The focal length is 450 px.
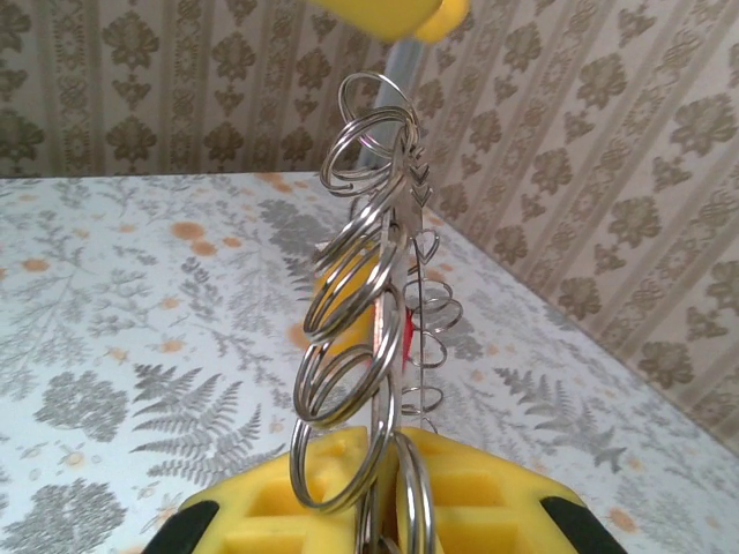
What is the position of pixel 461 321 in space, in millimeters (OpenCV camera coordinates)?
(113, 57, 575)

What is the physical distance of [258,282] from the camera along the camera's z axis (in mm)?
519

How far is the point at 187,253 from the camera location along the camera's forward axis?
20.62 inches

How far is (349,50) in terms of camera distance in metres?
0.784

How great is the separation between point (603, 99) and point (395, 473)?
681 mm

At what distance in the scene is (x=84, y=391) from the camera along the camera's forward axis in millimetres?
351

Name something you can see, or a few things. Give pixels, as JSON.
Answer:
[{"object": "keyring", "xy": [348, 287]}]

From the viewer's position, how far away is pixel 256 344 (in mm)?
443

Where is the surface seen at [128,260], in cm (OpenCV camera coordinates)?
(-26.4, -1.8, 48.5)

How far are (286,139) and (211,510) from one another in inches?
32.44

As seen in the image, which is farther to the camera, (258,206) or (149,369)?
(258,206)

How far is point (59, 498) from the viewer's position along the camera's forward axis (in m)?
0.289

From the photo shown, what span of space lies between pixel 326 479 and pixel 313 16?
0.783 meters

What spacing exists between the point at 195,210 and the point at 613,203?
572mm

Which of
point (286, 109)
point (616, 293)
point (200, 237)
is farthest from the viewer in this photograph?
point (286, 109)

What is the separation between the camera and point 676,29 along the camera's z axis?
0.540 m

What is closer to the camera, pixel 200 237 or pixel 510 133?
pixel 200 237

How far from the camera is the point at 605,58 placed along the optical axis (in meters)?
0.603
